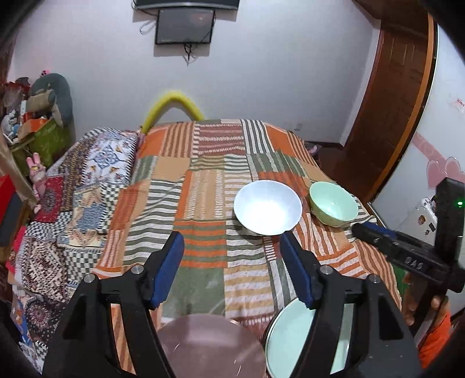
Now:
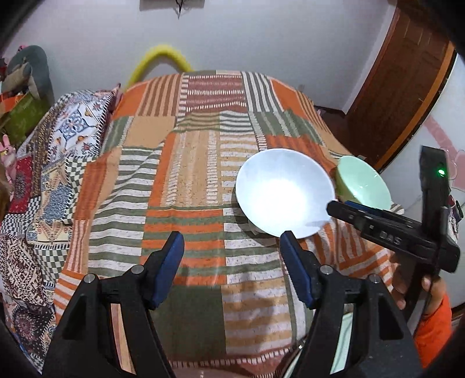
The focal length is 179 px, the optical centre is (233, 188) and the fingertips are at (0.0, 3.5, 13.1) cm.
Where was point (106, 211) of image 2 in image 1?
[141, 222]
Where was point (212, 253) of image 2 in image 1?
[217, 248]
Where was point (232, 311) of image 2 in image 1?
[230, 284]
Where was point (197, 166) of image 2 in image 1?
[208, 194]
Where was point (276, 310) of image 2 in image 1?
[262, 285]
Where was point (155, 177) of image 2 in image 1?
[179, 201]
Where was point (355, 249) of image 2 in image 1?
[326, 249]
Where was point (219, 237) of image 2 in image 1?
[222, 238]
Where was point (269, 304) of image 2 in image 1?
[257, 280]
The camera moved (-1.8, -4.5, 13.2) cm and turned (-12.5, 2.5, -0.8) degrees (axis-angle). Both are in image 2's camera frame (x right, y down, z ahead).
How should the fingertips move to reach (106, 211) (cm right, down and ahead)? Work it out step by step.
In image 1: (141, 222)
Lens distortion: noticeable, but triangulation still works here
Corrected for the turn = (141, 222) rotated by (12.5, -2.5, 0.8) degrees = (132, 182)
Disparity in y = 182 - 211 = -29 px
Pixels from centre = 182 - 188 = -6 px
Depth = (focal length * move down - pixels from centre * move ahead) / disparity = (179 * (-4.5) - (-6) * 13.2) / (-29) = (-805.5 - (-79.2)) / (-29) = -726.3 / (-29) = 25.0 cm
Right of the camera ≈ -21.9 cm
Down from the camera ≈ 4.0 cm
From the fingertips = (right, down, depth) - fingertips = (-21.9, 4.0, 25.0) - (0.0, 3.5, 13.1) = (-21.9, 0.5, 11.9) cm
If I closed now, would that point be between the fingertips? no
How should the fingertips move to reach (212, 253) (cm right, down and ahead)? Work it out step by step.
In image 1: (217, 248)
Lens distortion: small
Corrected for the turn = (217, 248) rotated by (12.5, -2.5, 0.8) degrees = (209, 207)
Disparity in y = 207 - 253 = -46 px
Pixels from centre = 207 - 188 = 19 px
Depth = (focal length * move down - pixels from centre * move ahead) / disparity = (179 * (-4.5) - 19 * 13.2) / (-46) = (-805.5 - 250.8) / (-46) = -1056.3 / (-46) = 23.0 cm
Right of the camera ≈ -2.9 cm
Down from the camera ≈ 8.9 cm
From the fingertips = (right, down, depth) - fingertips = (-2.9, 8.9, 23.0) - (0.0, 3.5, 13.1) = (-2.9, 5.4, 9.9) cm
If I closed now, would that point be between the fingertips? no
